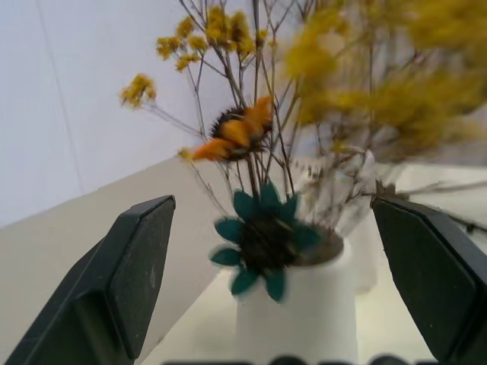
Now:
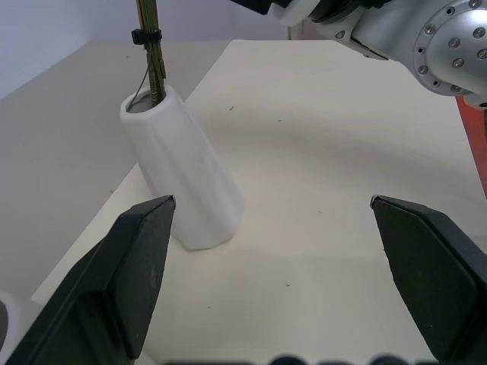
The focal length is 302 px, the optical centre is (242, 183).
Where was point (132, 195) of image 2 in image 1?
hidden
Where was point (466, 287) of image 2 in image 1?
on the gripper
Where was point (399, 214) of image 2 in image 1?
on the gripper
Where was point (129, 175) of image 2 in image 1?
hidden
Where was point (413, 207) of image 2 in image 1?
on the gripper
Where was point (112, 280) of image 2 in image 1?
on the gripper
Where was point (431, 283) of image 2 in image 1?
on the gripper
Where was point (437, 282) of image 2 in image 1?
on the gripper
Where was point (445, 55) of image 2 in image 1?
out of view
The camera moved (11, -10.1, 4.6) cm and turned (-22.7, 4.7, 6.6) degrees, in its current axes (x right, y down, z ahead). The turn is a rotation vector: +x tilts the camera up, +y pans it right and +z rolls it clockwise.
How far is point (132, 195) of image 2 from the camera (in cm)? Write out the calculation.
Match in image 1: hidden, so can't triangulate
Estimated depth: about 37.3 cm
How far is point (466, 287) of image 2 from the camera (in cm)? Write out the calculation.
Match in image 1: it moves with the camera, so can't triangulate
Estimated depth: about 6.0 cm
